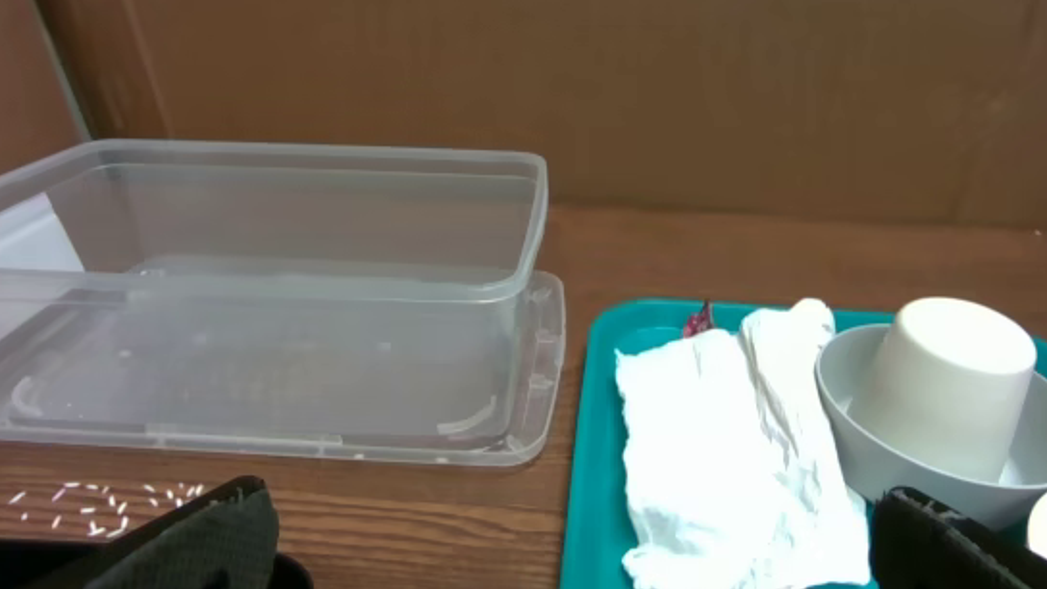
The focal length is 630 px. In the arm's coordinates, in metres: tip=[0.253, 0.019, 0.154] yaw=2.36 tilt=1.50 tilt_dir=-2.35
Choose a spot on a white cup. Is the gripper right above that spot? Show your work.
White cup: pixel (936, 405)
Where the gripper would land: below the picture
Gap right in the picture ≈ 0.160 m
Gap up in the picture ≈ 0.144 m
Picture right, in the arm's axes = (cos(yaw), sin(yaw)) = (cos(2.36), sin(2.36)) = (-0.710, 0.704)
Picture up, in the arm's axes = (-sin(yaw), cos(yaw)) = (-0.704, -0.710)
Move = gap right × picture right + gap up × picture up = 0.160 × (-0.710, 0.704) + 0.144 × (-0.704, -0.710) = (-0.215, 0.010) m
Goal = tip + move = (0.253, 0.019) + (-0.215, 0.010) = (0.038, 0.029) m
Length of the move = √((-0.215)² + 0.010²) = 0.215 m
Lined up (within 0.02 m)? 0.215 ≥ 0.02, so no
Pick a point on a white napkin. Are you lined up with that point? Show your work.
White napkin: pixel (749, 516)
Where the gripper would land: below the picture
Gap right in the picture ≈ 0.082 m
Gap up in the picture ≈ 0.123 m
Picture right, in the arm's axes = (cos(yaw), sin(yaw)) = (cos(2.36), sin(2.36)) = (-0.710, 0.704)
Picture up, in the arm's axes = (-sin(yaw), cos(yaw)) = (-0.704, -0.710)
Move = gap right × picture right + gap up × picture up = 0.082 × (-0.710, 0.704) + 0.123 × (-0.704, -0.710) = (-0.145, -0.030) m
Goal = tip + move = (0.253, 0.019) + (-0.145, -0.030) = (0.108, -0.011) m
Length of the move = √((-0.145)² + (-0.030)²) = 0.148 m
Lined up (within 0.02 m)? 0.148 ≥ 0.02, so no
